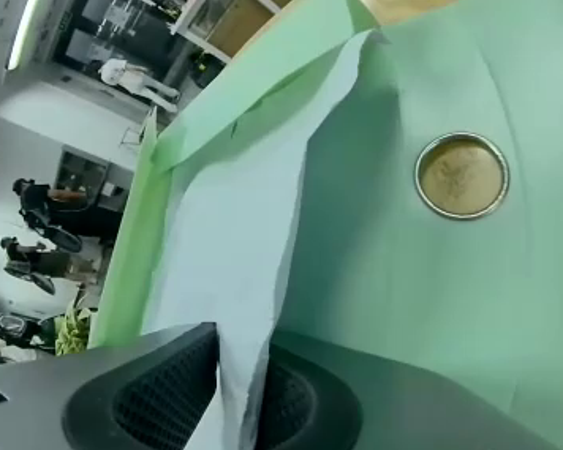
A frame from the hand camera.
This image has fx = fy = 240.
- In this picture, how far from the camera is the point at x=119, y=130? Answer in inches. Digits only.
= 112.3
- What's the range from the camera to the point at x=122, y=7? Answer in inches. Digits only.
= 100.1
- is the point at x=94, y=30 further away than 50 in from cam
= Yes
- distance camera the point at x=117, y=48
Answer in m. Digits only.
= 2.996
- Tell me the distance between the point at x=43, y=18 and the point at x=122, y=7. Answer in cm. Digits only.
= 140.9
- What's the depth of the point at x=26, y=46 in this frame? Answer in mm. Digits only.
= 1663
